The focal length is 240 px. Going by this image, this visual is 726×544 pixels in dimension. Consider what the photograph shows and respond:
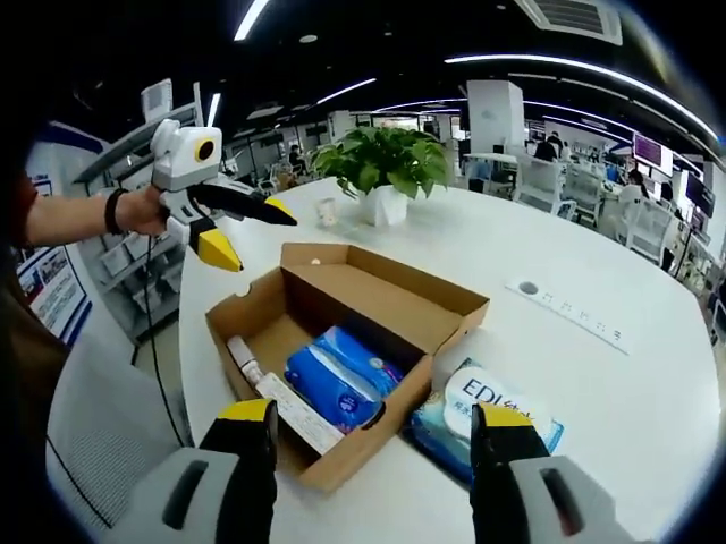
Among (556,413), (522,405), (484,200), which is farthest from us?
(484,200)

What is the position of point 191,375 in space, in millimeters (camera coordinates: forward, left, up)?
(309, 318, -146)

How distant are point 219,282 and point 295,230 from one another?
1.061ft

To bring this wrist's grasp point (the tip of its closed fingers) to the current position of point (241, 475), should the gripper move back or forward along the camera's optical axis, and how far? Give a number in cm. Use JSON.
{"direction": "back", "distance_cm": 8.3}

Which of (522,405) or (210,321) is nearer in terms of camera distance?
(522,405)

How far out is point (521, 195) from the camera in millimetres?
2130

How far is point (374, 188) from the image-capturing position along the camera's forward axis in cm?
60.3

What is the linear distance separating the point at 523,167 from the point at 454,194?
1.983 meters

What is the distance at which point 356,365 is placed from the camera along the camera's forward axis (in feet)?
0.786

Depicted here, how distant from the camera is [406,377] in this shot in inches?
7.40

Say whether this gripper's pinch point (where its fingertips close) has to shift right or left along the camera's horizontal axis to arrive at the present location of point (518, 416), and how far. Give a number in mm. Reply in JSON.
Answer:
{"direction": "right", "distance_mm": 51}

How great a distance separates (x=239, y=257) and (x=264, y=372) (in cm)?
49.3

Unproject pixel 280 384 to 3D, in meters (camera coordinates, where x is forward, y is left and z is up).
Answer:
(0.223, 0.096, -0.097)

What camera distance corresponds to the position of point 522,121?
3.416m

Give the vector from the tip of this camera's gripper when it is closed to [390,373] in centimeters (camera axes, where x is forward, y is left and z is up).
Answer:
(10.3, -0.6, -2.7)

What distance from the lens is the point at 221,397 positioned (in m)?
0.276

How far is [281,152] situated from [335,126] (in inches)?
64.45

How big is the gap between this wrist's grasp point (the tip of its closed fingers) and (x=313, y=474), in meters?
0.097

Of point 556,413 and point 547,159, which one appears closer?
point 556,413

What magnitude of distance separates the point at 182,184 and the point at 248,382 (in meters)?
0.259

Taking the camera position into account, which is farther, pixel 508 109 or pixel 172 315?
pixel 508 109

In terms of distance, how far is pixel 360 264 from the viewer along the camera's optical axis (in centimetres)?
46.3

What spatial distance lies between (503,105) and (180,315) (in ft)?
18.505

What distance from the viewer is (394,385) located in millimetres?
218

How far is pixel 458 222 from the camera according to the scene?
0.667 metres

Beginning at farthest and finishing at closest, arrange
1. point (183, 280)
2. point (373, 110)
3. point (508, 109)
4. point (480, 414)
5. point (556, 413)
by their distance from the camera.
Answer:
point (373, 110) > point (508, 109) > point (183, 280) > point (556, 413) > point (480, 414)

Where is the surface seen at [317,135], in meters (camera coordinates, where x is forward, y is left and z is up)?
(5.537, 1.582, 4.403)
